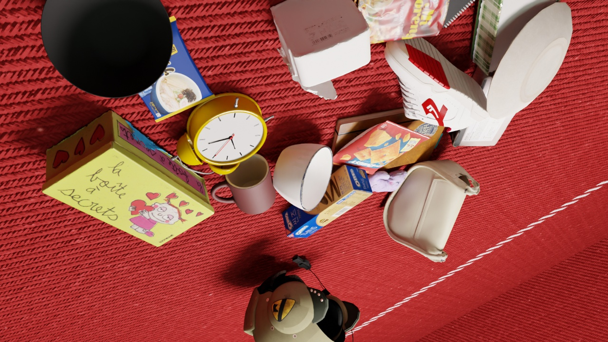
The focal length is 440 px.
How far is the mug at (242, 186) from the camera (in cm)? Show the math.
Opposite edges: (214, 199), (265, 159)
Physical size ~ 11.0 cm
Apparent size = sqrt((265 - 214)**2 + (199 - 159)**2) = 65 px
Depth = focal length * physical size / apparent size = 440 * 11.0 / 65 = 74.5 cm
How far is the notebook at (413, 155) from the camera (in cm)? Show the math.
Opposite edges: (332, 148), (444, 129)
Physical size ~ 21.6 cm
Apparent size = sqrt((444 - 332)**2 + (148 - 129)**2) = 114 px
Depth = focal length * physical size / apparent size = 440 * 21.6 / 114 = 83.4 cm
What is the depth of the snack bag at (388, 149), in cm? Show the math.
Opposite edges: (333, 162), (433, 140)
Physical size ~ 18.4 cm
Apparent size = sqrt((433 - 333)**2 + (162 - 140)**2) = 102 px
Depth = focal length * physical size / apparent size = 440 * 18.4 / 102 = 79.4 cm
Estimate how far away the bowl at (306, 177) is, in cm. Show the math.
Opposite edges: (306, 143), (306, 211)
Physical size ~ 11.5 cm
Apparent size = 211 - 143 = 68 px
Depth = focal length * physical size / apparent size = 440 * 11.5 / 68 = 74.4 cm
